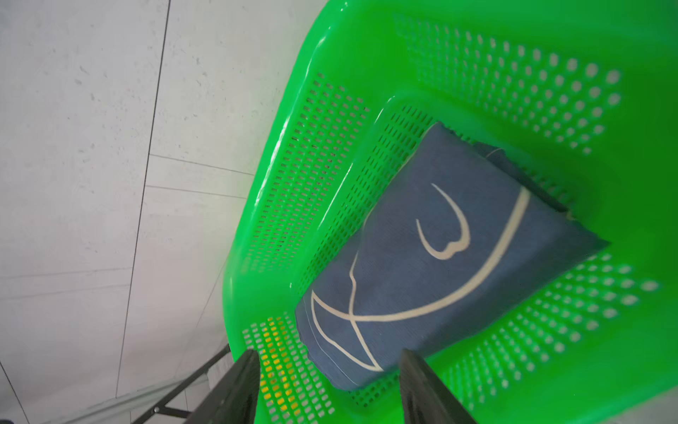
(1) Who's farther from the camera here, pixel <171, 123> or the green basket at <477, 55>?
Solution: Pixel <171, 123>
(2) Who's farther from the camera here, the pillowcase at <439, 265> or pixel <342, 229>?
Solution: Pixel <342, 229>
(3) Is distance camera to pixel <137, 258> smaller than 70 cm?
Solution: Yes
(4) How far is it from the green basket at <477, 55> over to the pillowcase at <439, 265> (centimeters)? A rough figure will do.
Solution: 12 cm
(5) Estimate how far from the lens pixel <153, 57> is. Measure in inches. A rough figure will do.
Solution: 7 in
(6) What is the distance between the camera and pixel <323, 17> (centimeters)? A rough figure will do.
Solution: 19 cm
